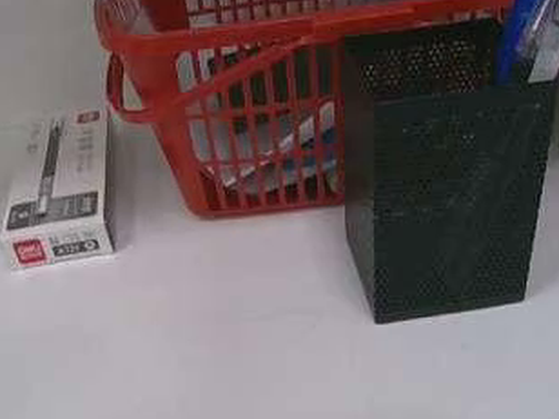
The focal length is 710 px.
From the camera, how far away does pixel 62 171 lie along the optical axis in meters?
0.426

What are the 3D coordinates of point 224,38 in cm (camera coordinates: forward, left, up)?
(32.6, 2.4, 7.5)

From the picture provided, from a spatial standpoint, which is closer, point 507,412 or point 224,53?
point 507,412

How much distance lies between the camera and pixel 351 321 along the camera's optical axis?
1.069ft

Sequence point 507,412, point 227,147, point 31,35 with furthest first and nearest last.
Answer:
point 31,35 → point 227,147 → point 507,412

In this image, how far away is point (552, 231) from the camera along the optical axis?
0.366 m

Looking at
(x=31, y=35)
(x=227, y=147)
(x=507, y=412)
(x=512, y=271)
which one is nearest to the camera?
(x=507, y=412)

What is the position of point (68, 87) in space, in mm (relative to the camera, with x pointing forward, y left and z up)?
(522, 151, 86)

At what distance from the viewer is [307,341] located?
317 millimetres

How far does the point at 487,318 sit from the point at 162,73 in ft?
0.616

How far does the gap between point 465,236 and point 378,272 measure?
3.9 centimetres

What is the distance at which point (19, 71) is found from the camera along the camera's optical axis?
514 millimetres

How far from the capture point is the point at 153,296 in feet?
1.166

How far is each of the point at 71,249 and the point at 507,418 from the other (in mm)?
239

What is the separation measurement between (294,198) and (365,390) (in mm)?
142

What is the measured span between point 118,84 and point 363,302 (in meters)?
0.176

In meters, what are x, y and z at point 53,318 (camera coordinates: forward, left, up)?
(0.348, 0.112, -0.054)

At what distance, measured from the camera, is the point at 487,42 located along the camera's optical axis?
0.326m

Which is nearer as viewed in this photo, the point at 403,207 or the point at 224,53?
the point at 403,207

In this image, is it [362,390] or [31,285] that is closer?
[362,390]

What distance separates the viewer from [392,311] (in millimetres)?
318

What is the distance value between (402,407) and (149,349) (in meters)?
0.119

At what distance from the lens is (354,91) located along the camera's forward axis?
0.295m
